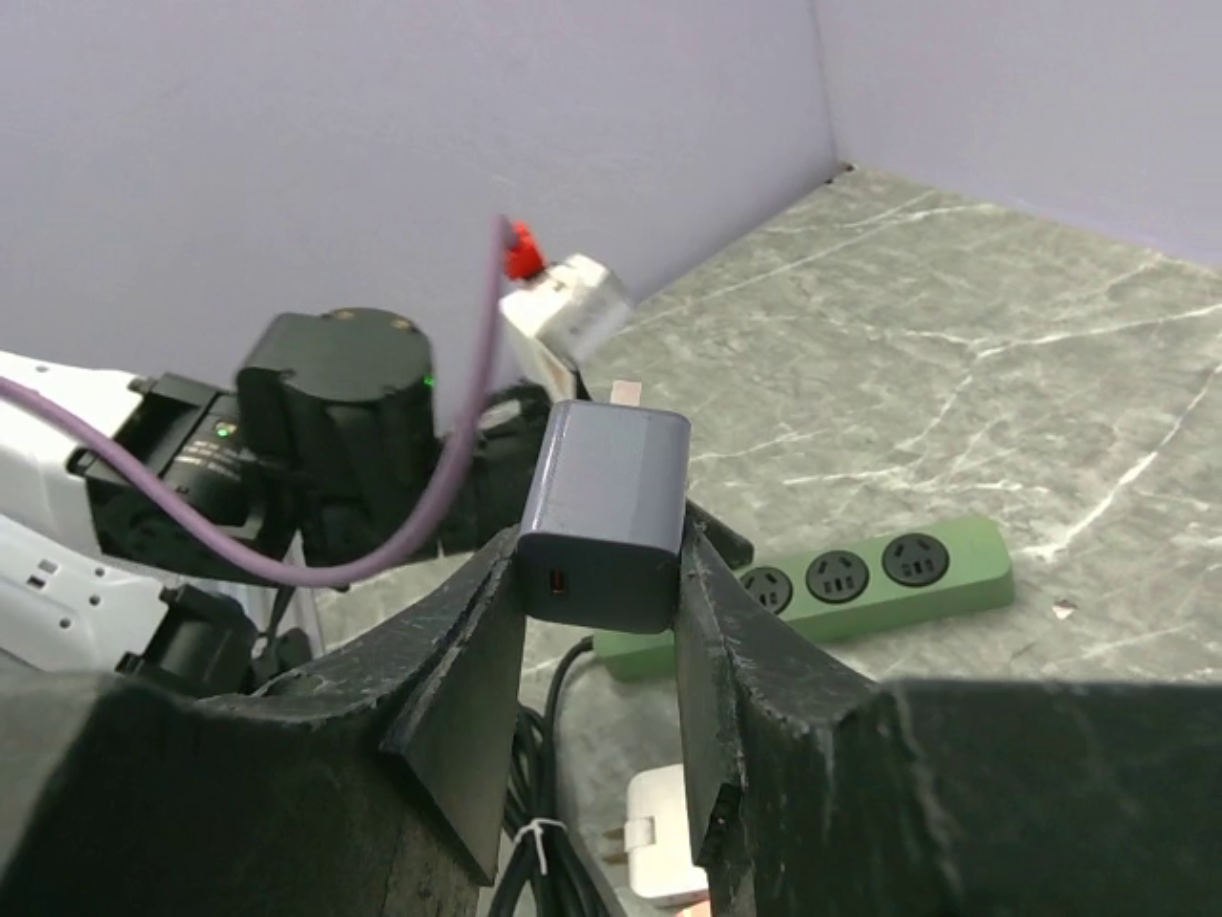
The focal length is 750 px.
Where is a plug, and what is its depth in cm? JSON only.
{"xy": [600, 535], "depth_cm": 12.7}
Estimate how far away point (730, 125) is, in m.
0.794
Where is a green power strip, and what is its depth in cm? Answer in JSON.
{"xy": [944, 568], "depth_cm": 41.7}
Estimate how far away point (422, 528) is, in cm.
31.3
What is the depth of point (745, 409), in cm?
61.5
